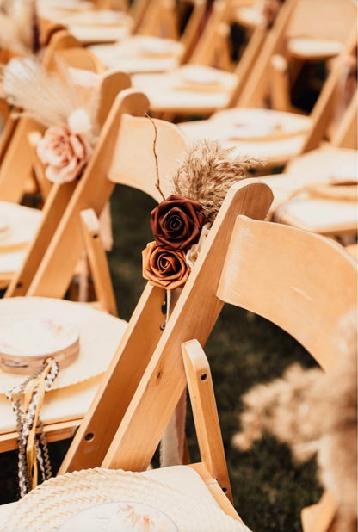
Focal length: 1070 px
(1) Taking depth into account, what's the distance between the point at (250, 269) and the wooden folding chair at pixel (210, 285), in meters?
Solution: about 0.067 m
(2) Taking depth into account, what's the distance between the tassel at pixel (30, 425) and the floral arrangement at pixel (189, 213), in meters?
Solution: about 0.348 m
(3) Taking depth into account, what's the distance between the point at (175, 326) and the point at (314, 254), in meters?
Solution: about 0.224 m
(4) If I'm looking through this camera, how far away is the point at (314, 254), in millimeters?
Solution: about 1177 mm
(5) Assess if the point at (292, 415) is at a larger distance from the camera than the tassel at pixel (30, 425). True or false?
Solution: false
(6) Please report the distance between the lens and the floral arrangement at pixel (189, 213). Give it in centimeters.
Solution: about 132.4 cm
